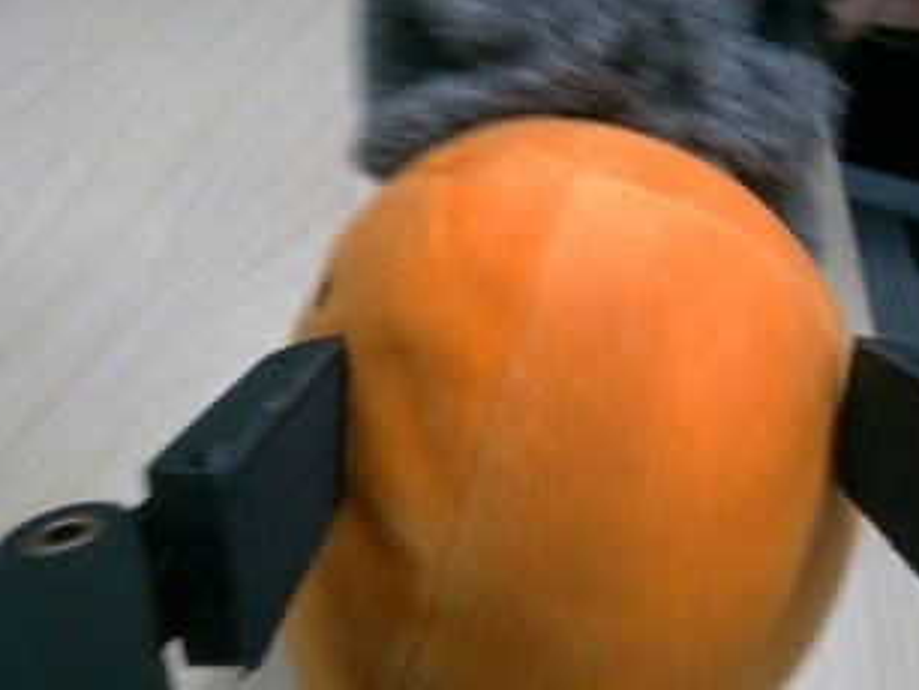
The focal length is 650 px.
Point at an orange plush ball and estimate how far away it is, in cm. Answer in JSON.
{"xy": [593, 532], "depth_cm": 7.8}
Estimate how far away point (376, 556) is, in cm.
8.2
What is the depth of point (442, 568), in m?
0.078
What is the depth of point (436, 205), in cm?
8.8
